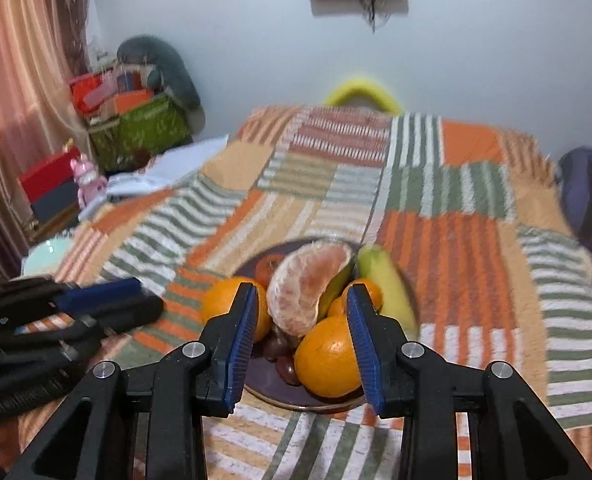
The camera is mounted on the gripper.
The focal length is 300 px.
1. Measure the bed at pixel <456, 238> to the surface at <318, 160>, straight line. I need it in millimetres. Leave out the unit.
281
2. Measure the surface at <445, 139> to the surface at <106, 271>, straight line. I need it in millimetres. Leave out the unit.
596
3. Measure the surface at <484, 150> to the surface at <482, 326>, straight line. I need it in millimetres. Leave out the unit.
339
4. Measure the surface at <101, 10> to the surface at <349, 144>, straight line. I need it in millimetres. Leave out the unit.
2083
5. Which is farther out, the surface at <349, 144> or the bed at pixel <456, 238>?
surface at <349, 144>
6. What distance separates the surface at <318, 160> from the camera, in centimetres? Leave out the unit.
52.5
